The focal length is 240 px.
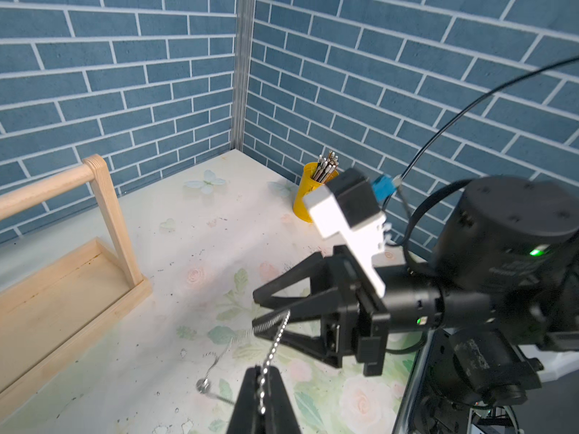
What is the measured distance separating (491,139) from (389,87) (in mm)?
213

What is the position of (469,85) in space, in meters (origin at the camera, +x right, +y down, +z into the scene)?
(0.323, -0.222, 0.505)

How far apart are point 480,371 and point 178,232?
0.553 m

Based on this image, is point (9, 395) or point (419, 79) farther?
point (419, 79)

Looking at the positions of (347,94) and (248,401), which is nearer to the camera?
(248,401)

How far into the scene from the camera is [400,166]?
62.6 cm

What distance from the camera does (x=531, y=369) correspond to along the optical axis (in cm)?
31.4

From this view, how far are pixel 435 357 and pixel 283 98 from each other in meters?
0.665

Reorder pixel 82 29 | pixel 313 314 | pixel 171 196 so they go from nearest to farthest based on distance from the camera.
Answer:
pixel 313 314, pixel 82 29, pixel 171 196

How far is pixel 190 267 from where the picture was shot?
468mm

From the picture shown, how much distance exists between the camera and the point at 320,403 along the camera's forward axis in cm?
36.0

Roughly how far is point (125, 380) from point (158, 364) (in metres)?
0.047

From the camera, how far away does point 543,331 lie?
0.208m

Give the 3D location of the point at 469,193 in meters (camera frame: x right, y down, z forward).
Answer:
(0.120, -0.014, 0.183)

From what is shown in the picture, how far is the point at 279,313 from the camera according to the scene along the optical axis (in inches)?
8.15

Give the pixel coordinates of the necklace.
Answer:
(275, 345)

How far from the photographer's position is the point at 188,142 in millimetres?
711

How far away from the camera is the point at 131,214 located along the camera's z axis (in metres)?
0.527
